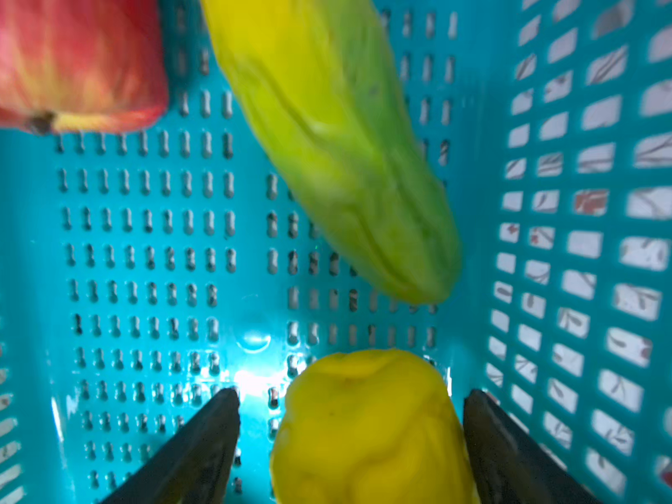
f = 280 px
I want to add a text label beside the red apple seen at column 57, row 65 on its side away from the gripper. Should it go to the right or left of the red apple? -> left
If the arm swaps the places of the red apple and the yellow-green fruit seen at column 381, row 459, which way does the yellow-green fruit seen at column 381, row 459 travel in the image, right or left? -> left
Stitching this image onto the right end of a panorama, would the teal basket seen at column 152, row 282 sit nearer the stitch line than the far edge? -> yes
